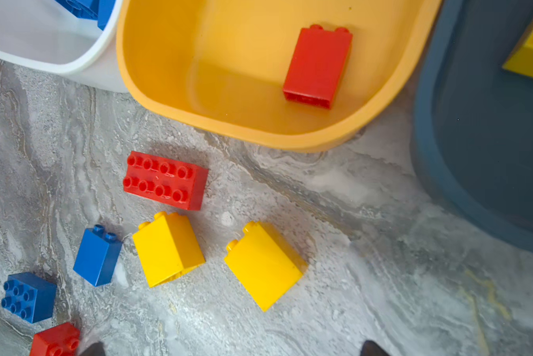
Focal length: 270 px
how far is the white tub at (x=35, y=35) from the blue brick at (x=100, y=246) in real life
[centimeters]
20.0 centimeters
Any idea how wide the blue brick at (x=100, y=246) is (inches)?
1.4 inches
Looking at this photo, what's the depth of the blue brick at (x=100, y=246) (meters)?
0.228 meters
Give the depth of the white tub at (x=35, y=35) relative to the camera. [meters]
0.253 meters
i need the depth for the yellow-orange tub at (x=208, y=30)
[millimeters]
209 millimeters
